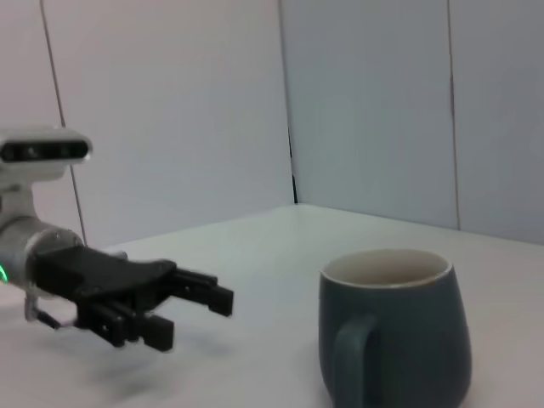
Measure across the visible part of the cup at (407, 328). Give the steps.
Actual size ~ 8.9 cm
Edge pixels: (319, 328), (467, 328)
Size in the image = 467 - 319 = 148 px
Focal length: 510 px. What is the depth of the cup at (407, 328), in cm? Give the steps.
Distance = focal length * actual size / size in the image = 510 * 8.9 / 148 = 30.7 cm
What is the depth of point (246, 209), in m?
1.016
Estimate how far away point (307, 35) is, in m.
0.932
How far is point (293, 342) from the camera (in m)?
0.431
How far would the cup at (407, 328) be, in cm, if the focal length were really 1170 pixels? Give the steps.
Distance = focal length * actual size / size in the image = 1170 * 8.9 / 148 = 70.4 cm
